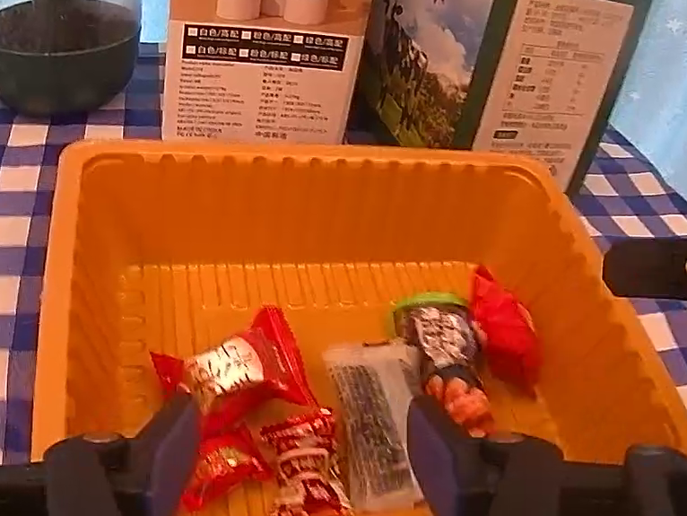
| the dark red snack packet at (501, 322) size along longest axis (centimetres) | 7.2 |
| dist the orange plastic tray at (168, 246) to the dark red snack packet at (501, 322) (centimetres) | 18.1 |
